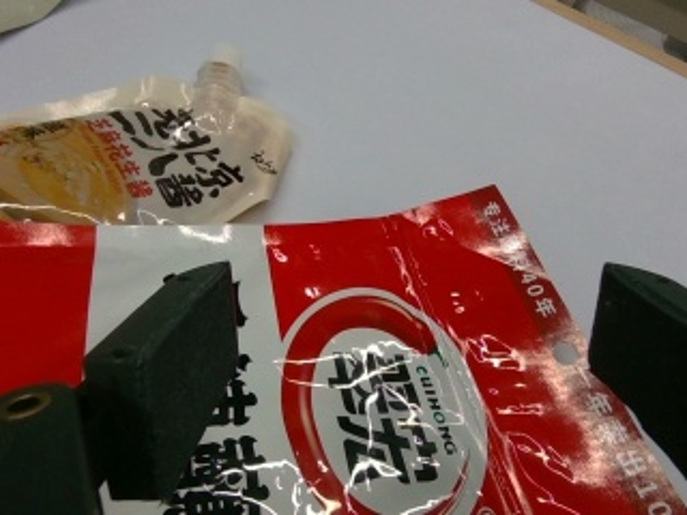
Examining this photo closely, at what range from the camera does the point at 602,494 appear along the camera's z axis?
0.129 meters

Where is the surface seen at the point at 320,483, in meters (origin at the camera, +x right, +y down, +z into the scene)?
(-0.006, 0.064, 0.132)

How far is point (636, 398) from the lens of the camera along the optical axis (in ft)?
0.274

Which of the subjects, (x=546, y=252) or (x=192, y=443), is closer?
(x=192, y=443)

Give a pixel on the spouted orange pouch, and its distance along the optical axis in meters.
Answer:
(121, 162), 0.181 meters

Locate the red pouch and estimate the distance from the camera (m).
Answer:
[381,395], 0.150 m

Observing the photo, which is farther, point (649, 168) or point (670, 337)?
point (649, 168)

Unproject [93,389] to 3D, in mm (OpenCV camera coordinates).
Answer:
(-34, 18, 65)

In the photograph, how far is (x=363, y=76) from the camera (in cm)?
27.1

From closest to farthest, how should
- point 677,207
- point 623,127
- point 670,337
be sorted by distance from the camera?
point 670,337
point 677,207
point 623,127

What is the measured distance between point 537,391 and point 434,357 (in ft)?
0.116

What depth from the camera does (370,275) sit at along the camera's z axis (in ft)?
0.586

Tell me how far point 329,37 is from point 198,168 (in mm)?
149

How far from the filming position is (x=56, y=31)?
257 mm

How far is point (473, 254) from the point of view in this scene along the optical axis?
0.183 m

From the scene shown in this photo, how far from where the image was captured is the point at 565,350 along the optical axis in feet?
0.511

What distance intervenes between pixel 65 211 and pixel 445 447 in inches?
5.77

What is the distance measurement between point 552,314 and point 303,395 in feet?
0.302

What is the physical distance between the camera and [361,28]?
30.7 cm
